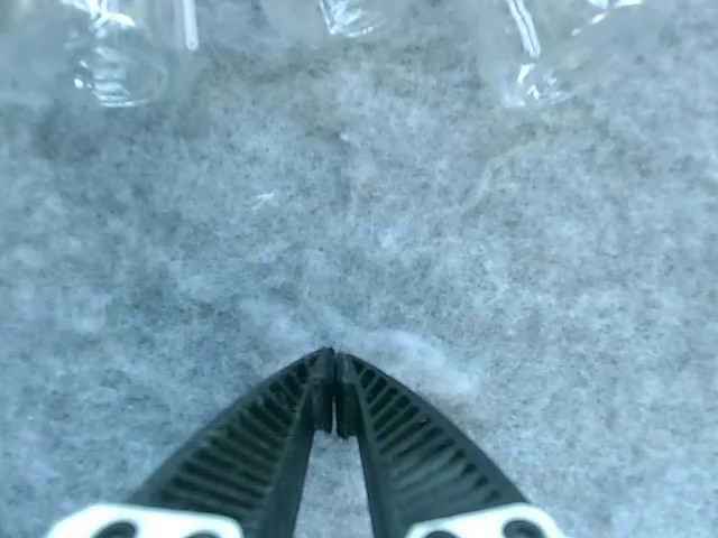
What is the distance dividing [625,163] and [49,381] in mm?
164

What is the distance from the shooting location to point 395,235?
137 mm

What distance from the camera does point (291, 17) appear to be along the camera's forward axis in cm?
14.6

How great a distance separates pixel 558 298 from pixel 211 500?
0.099m

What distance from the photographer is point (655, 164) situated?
0.142 m

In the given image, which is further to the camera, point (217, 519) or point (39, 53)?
point (39, 53)

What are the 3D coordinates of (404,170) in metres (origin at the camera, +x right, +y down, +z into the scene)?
(0.009, -0.027, 0.140)

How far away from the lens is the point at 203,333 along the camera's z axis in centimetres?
13.2

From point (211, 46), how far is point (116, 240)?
61 mm

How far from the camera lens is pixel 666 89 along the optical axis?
0.146 metres

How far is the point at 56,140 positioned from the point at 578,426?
16.0 cm

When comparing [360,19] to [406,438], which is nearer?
[406,438]

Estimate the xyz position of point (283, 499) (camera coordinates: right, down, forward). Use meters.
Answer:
(-0.015, 0.038, 0.084)

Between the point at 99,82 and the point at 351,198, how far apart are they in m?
0.078

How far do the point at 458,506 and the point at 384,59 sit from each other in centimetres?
11.8

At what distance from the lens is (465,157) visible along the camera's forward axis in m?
0.141

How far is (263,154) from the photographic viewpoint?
5.49 inches

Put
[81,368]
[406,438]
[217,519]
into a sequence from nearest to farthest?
[217,519]
[406,438]
[81,368]

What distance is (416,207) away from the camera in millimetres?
138

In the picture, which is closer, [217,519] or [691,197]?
[217,519]

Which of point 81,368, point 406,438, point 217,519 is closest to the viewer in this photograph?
point 217,519

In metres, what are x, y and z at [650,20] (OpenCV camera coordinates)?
(0.082, -0.074, 0.149)

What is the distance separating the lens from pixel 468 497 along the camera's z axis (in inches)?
3.17
